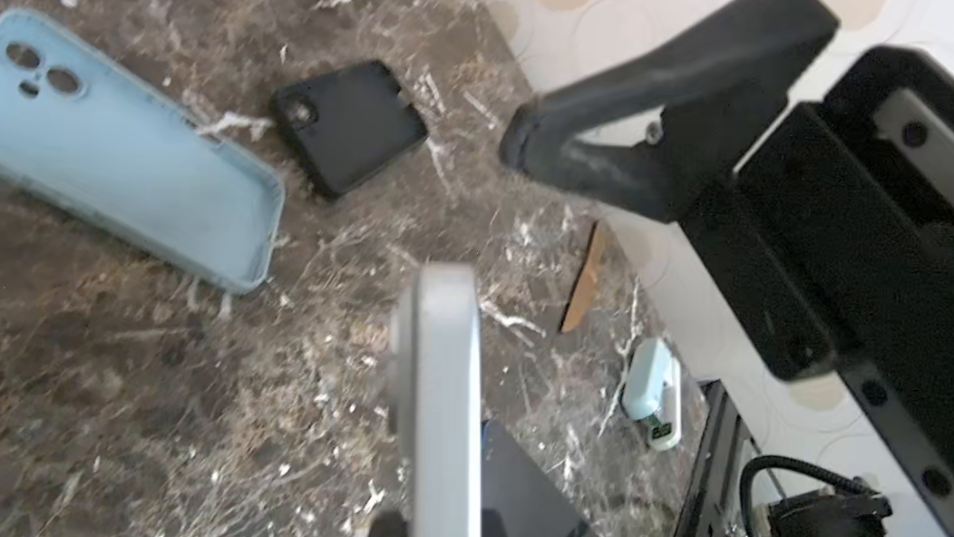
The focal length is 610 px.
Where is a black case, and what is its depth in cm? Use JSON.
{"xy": [347, 117], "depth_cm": 42.8}
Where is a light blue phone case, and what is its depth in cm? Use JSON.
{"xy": [39, 110], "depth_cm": 26.6}
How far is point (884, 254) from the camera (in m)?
0.138
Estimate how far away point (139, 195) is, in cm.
28.4
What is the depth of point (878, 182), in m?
0.144
